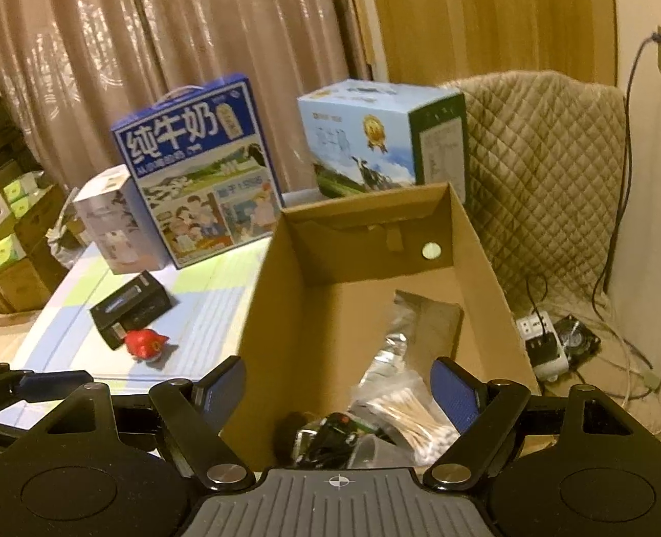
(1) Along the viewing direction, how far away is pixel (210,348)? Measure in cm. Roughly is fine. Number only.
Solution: 50
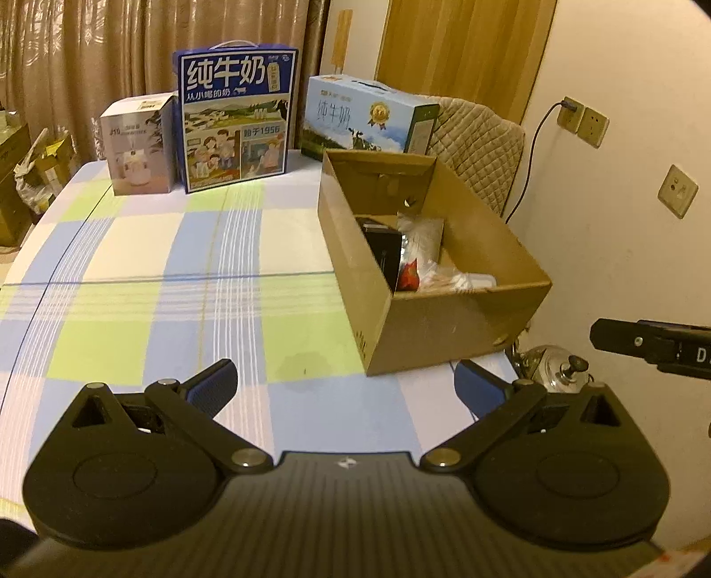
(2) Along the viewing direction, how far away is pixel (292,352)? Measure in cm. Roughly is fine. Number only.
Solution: 38
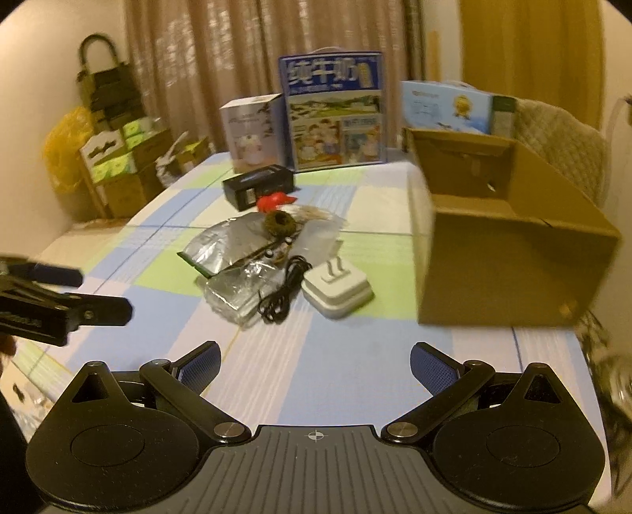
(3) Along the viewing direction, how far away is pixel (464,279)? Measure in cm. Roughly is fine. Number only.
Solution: 25
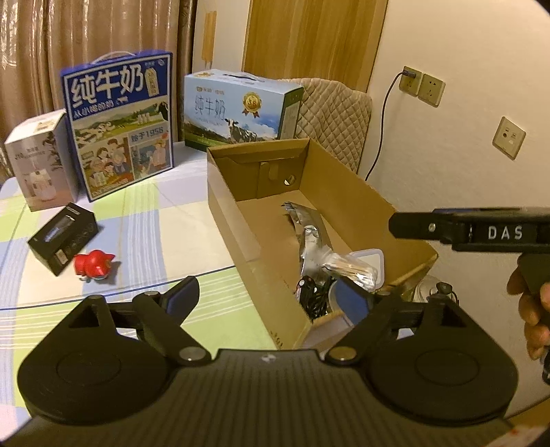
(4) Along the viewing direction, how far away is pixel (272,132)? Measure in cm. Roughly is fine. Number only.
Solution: 55
